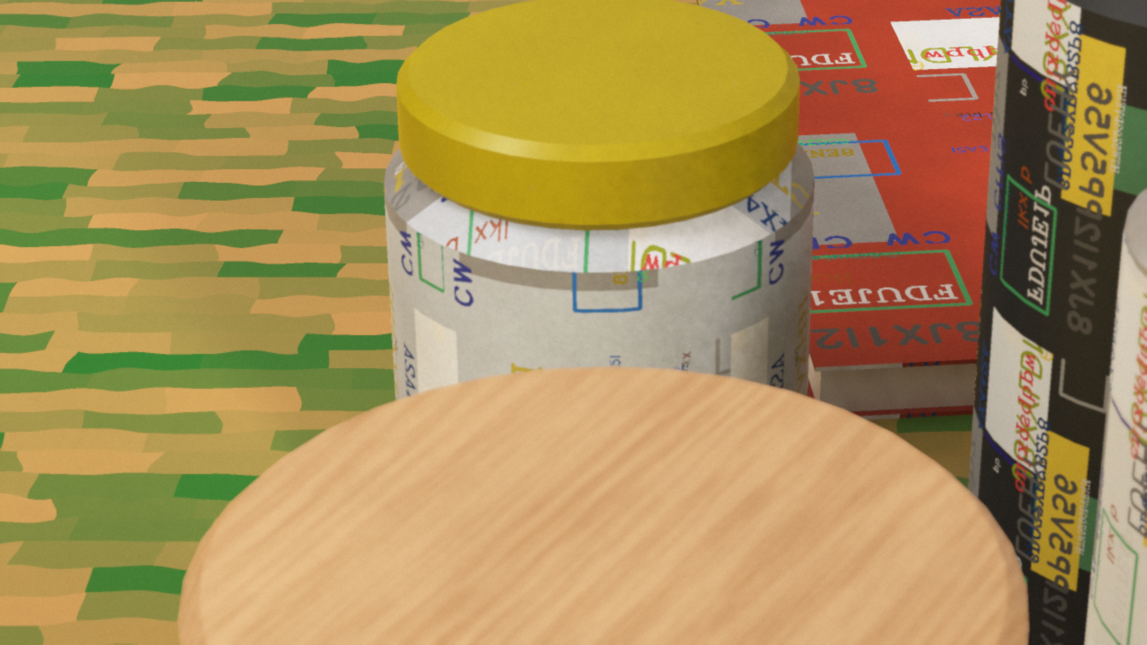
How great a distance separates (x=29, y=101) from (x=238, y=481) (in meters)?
0.20

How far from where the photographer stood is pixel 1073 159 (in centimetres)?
39.5

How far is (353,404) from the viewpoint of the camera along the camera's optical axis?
0.55m

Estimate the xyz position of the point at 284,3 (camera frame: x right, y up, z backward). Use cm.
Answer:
(-8.1, 8.9, -74.2)

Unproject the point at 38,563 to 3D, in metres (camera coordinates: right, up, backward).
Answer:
(-0.100, -0.045, -0.496)

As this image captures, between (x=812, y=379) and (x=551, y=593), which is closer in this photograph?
(x=551, y=593)

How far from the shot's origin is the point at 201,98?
684 mm

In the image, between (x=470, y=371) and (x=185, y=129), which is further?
(x=185, y=129)

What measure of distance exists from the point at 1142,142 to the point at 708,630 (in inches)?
7.00

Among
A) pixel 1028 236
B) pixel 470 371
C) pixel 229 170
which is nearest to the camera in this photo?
pixel 1028 236

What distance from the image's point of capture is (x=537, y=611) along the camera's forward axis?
0.769ft

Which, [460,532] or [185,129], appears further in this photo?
[185,129]

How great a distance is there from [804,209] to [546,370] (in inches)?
6.96

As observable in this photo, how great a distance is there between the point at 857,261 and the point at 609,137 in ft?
0.53

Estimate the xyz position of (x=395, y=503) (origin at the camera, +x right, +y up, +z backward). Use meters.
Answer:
(-0.017, -0.017, -0.250)

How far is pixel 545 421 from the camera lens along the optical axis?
0.26 meters

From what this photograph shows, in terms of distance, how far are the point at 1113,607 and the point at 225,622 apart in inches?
5.60

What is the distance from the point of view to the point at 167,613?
18.93 inches

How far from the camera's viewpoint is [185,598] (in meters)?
0.24

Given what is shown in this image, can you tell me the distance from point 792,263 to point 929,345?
0.336ft

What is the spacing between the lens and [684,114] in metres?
0.43

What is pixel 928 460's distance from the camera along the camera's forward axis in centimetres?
25.6

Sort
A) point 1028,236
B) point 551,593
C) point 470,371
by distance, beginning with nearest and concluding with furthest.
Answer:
1. point 551,593
2. point 1028,236
3. point 470,371
